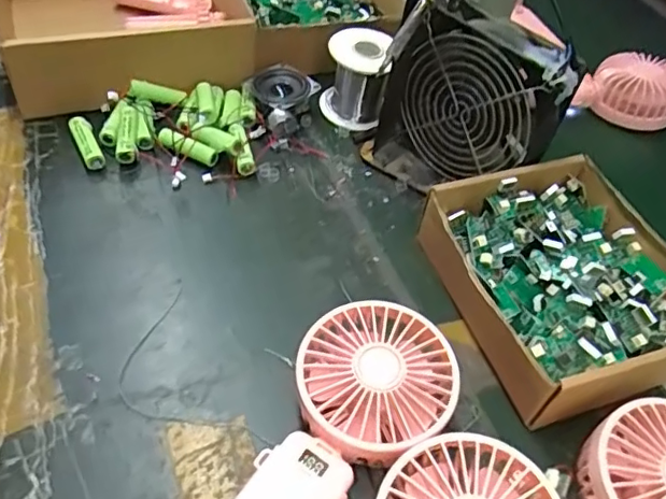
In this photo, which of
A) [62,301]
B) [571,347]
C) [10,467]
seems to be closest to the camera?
[10,467]

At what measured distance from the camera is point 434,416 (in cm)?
32.2

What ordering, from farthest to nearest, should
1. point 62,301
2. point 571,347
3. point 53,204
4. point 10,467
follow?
point 53,204, point 62,301, point 571,347, point 10,467

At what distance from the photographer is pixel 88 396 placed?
343 mm

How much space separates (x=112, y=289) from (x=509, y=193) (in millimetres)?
283

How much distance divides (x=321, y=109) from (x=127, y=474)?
343 mm

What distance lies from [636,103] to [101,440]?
0.537 metres

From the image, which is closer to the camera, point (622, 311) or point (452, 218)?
point (622, 311)

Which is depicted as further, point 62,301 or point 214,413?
point 62,301

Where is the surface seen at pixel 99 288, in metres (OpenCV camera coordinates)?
(-0.153, 0.026, 0.394)

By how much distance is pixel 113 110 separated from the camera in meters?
0.480

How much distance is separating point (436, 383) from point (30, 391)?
0.750 feet

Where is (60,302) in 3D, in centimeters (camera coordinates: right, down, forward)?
(-17.4, 3.4, 38.5)

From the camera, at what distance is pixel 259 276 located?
41.1 cm

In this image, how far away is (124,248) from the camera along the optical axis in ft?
1.357

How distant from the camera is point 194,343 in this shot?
377mm

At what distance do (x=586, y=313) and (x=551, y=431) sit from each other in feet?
0.244

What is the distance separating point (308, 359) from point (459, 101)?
232mm

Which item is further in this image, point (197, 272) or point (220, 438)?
point (197, 272)

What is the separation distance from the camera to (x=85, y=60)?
513mm

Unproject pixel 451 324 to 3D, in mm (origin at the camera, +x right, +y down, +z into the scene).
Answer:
(80, 50, 405)

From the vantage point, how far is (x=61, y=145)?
478mm

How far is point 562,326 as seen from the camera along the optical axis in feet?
1.167
